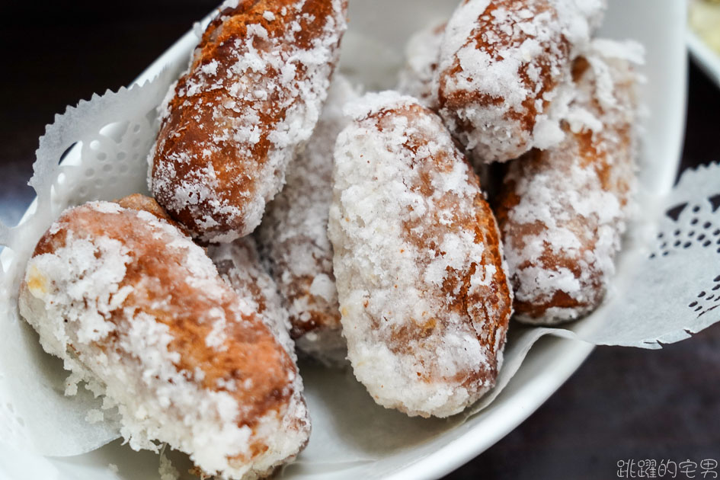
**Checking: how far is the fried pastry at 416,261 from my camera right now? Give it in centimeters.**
About 20.1cm.

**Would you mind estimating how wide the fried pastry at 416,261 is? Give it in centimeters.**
About 3.6cm.

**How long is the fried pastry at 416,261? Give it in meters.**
About 0.070m.

